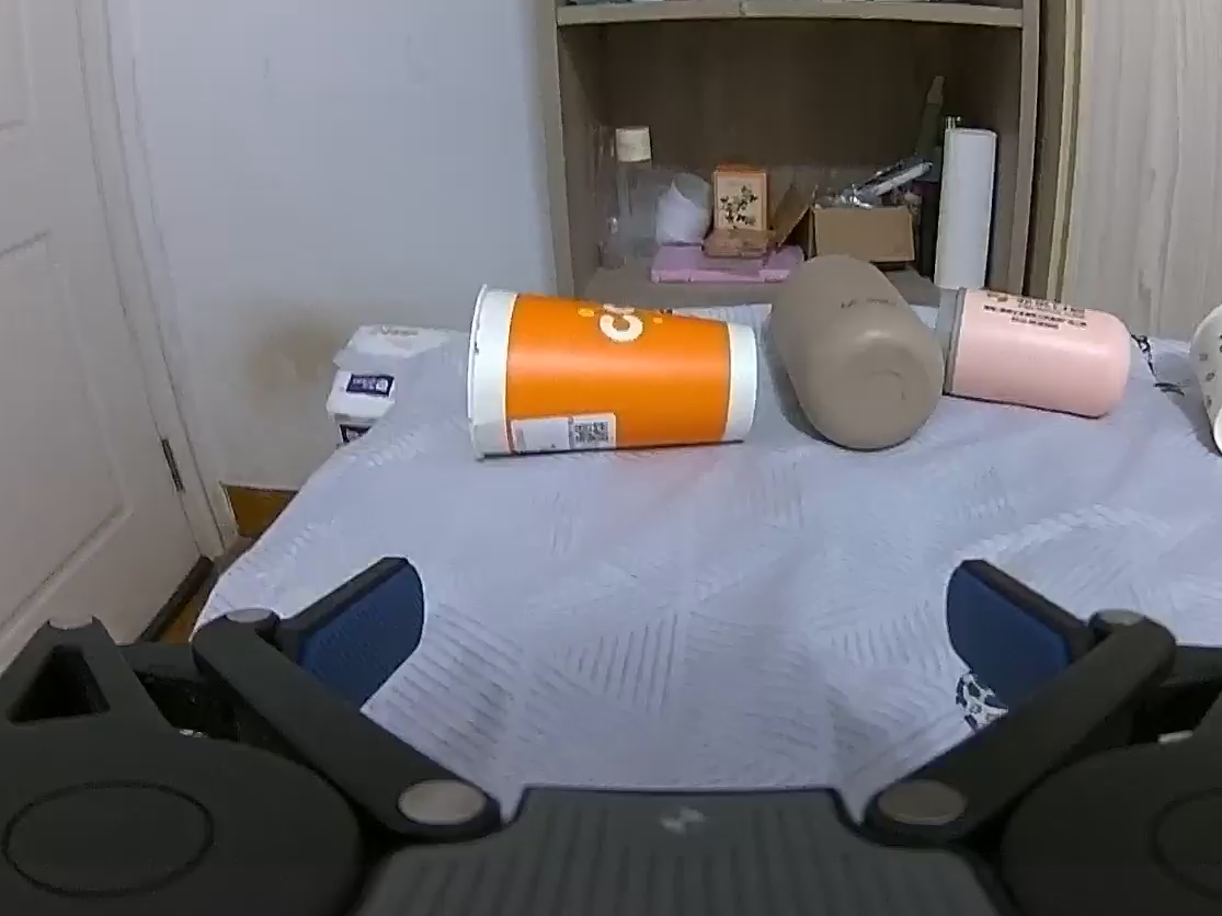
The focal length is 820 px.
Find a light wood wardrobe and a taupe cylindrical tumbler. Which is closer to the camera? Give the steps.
Light wood wardrobe: pixel (1214, 136), depth ≈ 66.5 cm
Taupe cylindrical tumbler: pixel (858, 364), depth ≈ 38.9 cm
Compare the depths: 38.9 < 66.5
Closer: taupe cylindrical tumbler
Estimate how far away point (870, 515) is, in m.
0.357
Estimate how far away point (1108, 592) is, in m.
0.293
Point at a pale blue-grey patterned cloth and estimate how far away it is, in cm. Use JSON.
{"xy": [720, 576], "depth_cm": 32.2}
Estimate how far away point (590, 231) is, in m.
0.927
